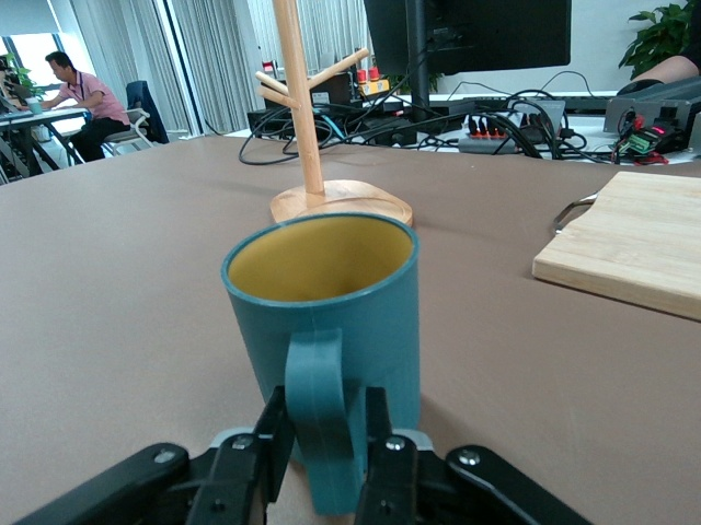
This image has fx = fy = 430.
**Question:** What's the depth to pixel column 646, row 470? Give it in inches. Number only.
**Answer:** 6.9

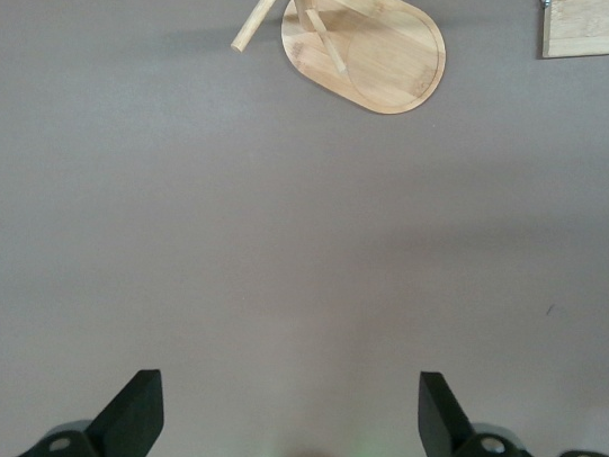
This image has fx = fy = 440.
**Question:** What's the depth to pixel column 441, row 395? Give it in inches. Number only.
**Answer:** 5.1

